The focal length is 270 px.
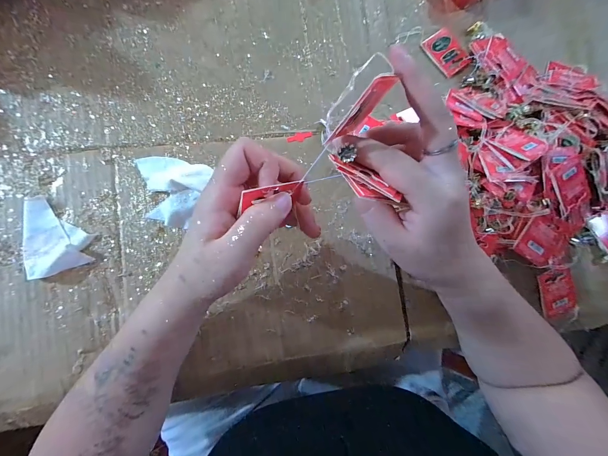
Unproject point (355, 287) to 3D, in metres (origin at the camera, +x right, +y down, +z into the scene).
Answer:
(0.060, 0.069, 0.309)

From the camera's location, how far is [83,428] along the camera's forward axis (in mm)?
212

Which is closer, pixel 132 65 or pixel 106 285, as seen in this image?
pixel 106 285

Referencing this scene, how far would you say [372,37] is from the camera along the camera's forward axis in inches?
13.73

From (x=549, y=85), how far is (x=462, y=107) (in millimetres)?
131

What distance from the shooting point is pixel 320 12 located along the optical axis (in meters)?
0.343

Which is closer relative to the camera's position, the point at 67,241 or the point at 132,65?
the point at 67,241

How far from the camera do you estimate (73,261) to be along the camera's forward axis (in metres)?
0.270

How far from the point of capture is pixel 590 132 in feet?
1.036

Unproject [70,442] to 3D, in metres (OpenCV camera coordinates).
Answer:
(-0.187, 0.172, 0.213)

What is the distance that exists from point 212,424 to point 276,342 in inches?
7.83

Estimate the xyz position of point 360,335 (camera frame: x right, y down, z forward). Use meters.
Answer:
(0.064, 0.124, 0.305)

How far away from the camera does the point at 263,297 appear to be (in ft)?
0.961

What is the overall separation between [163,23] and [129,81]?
8.4cm

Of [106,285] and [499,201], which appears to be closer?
[106,285]

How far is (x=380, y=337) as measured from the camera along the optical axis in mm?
310

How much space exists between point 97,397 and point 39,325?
122mm

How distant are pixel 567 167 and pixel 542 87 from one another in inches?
4.60

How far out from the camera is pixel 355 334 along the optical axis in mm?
304

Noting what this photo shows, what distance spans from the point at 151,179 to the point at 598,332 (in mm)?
806

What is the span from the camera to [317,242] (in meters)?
0.307
